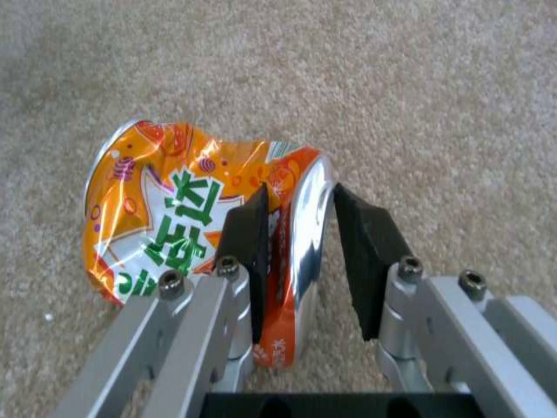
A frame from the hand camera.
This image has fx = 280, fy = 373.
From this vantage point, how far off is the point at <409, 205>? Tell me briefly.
The point at <409, 205> is at a depth of 19.4 centimeters.
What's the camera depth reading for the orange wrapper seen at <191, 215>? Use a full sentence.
The depth of the orange wrapper seen at <191, 215> is 15.0 centimeters.
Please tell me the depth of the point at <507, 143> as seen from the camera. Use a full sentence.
In this image, the depth of the point at <507, 143> is roughly 21.1 centimeters.
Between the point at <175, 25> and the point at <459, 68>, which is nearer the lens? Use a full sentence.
The point at <459, 68> and the point at <175, 25> differ in depth, and the closer of them is the point at <459, 68>.
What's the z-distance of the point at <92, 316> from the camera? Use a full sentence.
The point at <92, 316> lies at roughly 18.0 centimeters from the camera.
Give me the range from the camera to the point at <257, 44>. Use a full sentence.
The point at <257, 44> appears at a camera distance of 26.9 centimeters.
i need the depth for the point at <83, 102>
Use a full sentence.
The camera sees the point at <83, 102> at a depth of 25.2 centimeters.
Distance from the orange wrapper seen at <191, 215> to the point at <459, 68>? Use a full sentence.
As the crow flies, the point at <459, 68> to the orange wrapper seen at <191, 215> is 24.7 centimeters.
